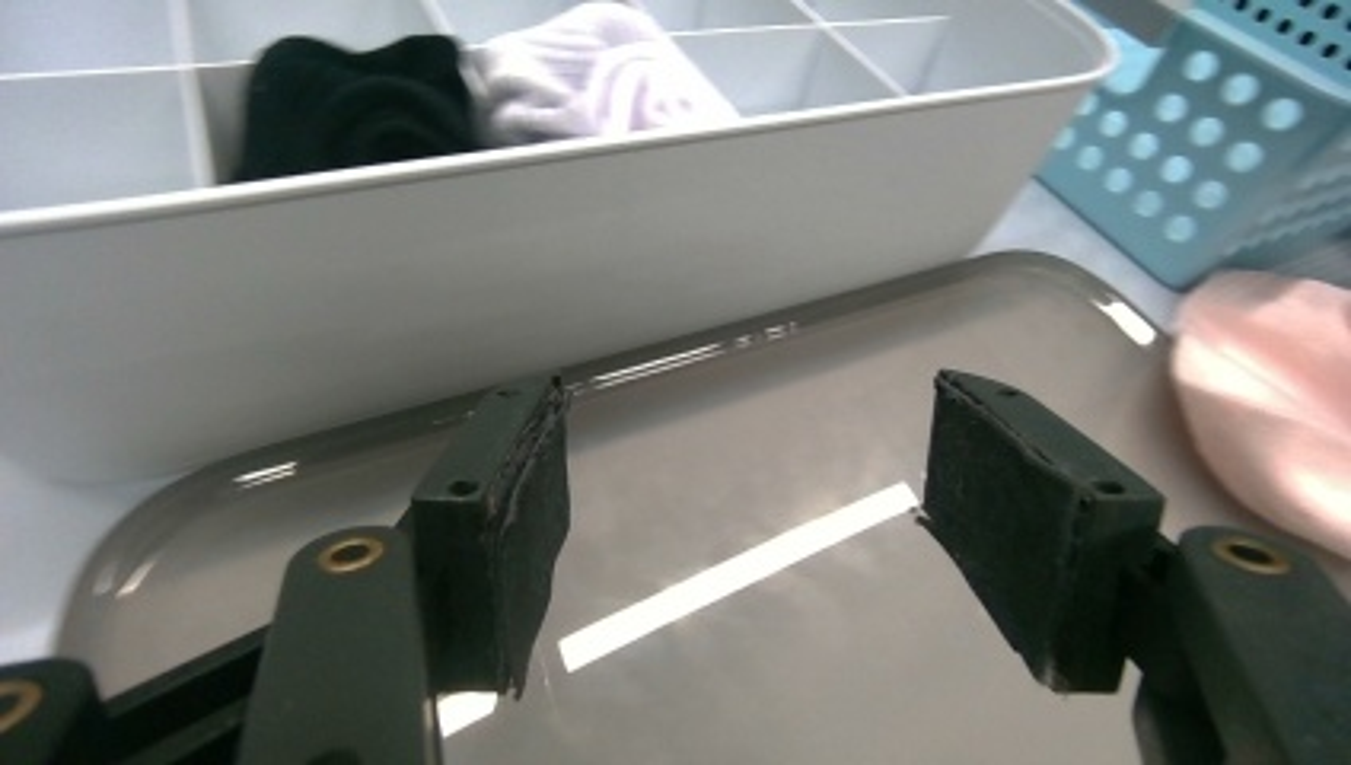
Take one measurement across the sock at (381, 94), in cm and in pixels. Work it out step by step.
Actual size: about 4.9 cm
Endpoints: (247, 112), (462, 84)
Apparent size = sqrt((462 - 247)^2 + (112 - 84)^2) = 217 px
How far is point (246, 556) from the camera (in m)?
0.147
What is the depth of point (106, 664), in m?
0.130
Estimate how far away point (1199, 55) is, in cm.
23.0
